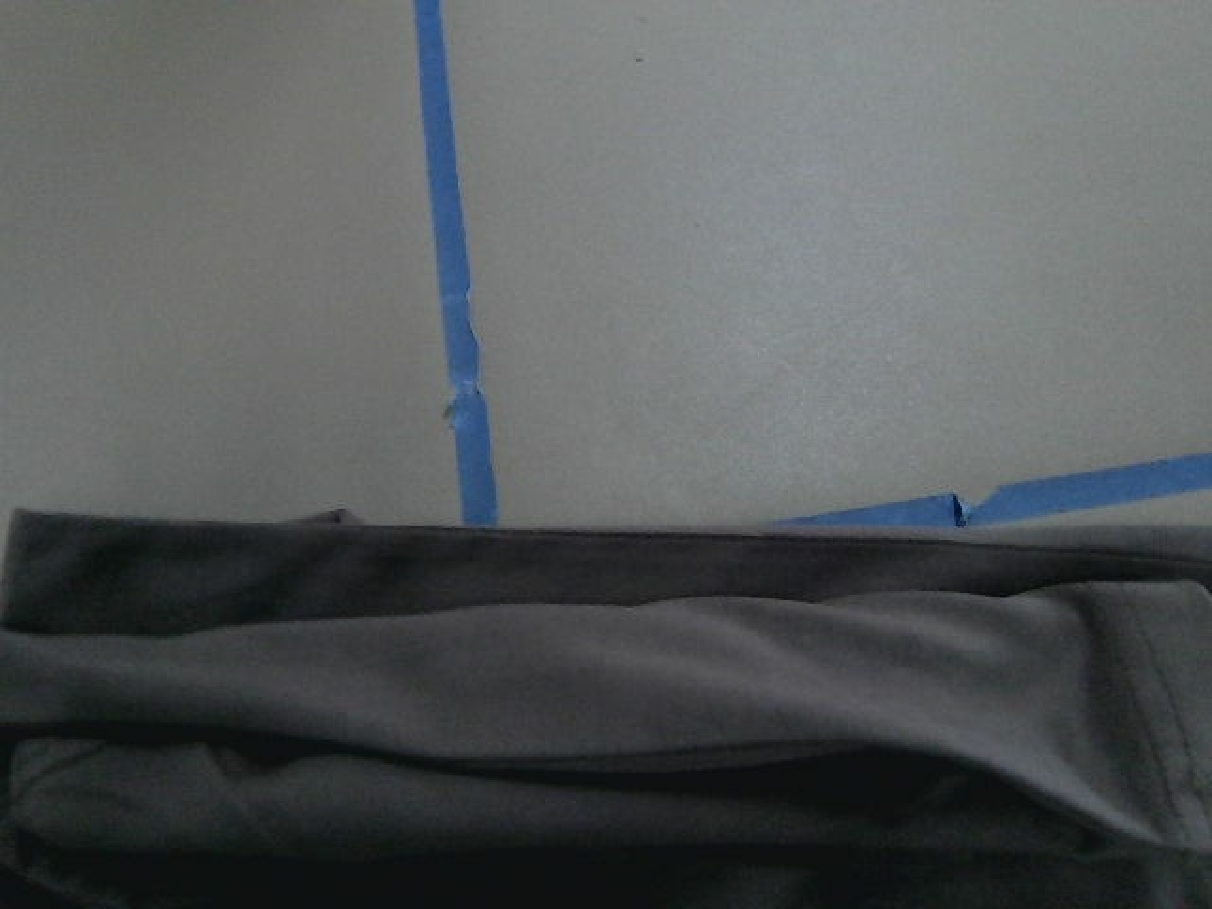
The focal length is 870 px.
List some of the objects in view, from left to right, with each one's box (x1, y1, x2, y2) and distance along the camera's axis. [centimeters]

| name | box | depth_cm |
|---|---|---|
| dark gray cloth | [0, 511, 1212, 909] | 19.8 |
| blue tape strip | [415, 0, 498, 525] | 27.0 |
| blue tape strip | [780, 453, 1212, 528] | 23.9 |

